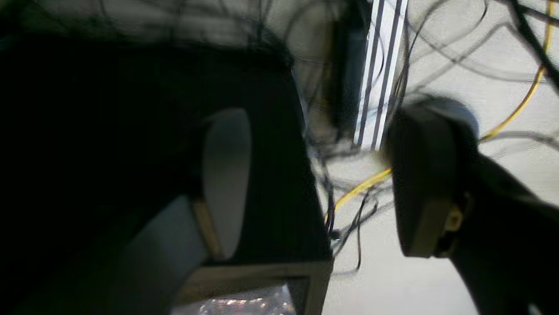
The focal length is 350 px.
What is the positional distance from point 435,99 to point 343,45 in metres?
0.261

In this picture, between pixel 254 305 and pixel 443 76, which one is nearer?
pixel 254 305

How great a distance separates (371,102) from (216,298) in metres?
0.525

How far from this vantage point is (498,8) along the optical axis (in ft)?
2.016

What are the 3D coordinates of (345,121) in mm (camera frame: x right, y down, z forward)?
(134, -73, 688)

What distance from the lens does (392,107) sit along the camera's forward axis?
69.9 centimetres

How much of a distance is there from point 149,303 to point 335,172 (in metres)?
0.720

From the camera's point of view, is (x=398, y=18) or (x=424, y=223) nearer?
(x=424, y=223)

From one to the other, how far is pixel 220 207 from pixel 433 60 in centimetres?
70.6

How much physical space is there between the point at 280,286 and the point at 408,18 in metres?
0.575

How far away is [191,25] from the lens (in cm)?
63.1

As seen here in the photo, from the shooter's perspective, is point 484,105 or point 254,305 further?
point 484,105

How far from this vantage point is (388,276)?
0.975m

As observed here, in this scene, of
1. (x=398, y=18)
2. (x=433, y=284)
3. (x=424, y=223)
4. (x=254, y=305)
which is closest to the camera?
(x=424, y=223)

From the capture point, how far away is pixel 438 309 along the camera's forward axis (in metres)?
1.075

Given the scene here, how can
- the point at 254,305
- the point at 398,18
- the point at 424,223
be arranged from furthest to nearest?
1. the point at 398,18
2. the point at 254,305
3. the point at 424,223

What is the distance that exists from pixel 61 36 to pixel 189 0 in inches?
8.49

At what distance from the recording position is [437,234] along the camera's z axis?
81mm

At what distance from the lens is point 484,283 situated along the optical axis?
7.0cm

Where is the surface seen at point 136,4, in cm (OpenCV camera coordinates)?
(-23.7, -25.7, 61.8)

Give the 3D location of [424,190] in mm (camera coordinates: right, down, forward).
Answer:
(34, 8, 78)

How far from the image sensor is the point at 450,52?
0.666 meters

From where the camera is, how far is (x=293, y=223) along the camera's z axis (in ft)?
0.870
